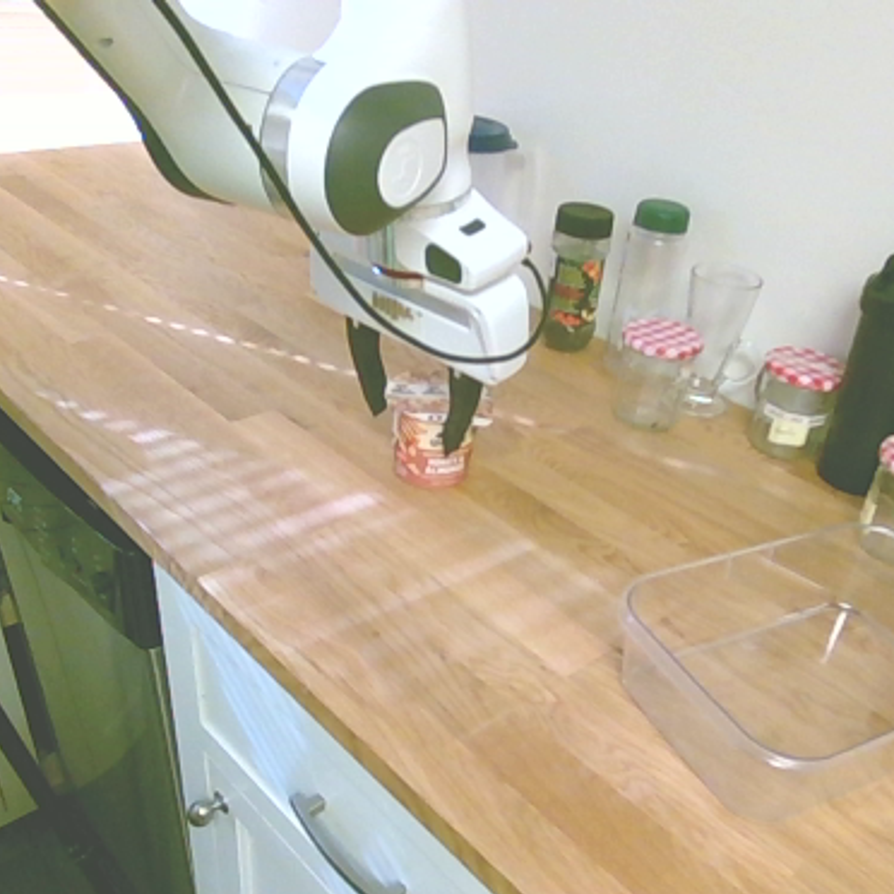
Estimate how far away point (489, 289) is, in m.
0.656
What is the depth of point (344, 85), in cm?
52.3
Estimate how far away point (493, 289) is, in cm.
65.8
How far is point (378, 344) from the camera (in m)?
0.787
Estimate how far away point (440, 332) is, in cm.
70.5
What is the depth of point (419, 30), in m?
0.552
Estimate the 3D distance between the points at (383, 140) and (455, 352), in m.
0.197
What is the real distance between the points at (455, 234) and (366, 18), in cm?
14.3
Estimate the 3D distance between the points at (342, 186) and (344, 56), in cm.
7.3
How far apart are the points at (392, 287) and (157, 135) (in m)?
0.202
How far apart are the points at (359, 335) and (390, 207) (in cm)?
23.1
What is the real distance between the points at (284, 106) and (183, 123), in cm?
7.0
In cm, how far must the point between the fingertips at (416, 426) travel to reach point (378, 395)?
4.3
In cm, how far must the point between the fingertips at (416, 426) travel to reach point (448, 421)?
5.7
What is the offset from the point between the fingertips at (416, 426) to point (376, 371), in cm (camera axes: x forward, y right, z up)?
-1.7, -3.4, 4.4
